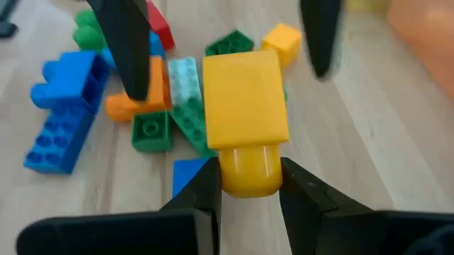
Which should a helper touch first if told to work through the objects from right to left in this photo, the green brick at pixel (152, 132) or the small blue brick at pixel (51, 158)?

The green brick.

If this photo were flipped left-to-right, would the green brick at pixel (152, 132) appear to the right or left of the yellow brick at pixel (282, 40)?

Right.

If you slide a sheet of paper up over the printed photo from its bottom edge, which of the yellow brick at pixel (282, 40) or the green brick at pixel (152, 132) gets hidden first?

The green brick.

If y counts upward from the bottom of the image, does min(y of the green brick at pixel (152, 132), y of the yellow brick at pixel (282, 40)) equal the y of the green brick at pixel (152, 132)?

Yes.

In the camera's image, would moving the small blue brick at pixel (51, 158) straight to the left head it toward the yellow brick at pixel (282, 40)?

No.

